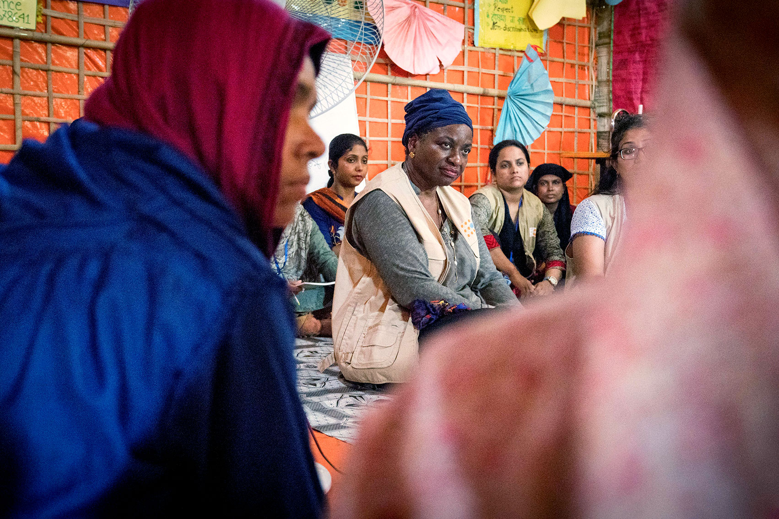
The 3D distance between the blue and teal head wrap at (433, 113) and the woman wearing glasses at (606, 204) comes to 62 cm.
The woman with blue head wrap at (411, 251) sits 224 cm from the camera.
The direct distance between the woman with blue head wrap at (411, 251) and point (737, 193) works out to 152 cm.
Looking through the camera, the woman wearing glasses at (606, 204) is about 235 cm away.
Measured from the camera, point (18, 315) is 107 cm away.
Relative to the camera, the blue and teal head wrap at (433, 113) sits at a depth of 247 cm.
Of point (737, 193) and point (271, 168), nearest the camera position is point (737, 193).
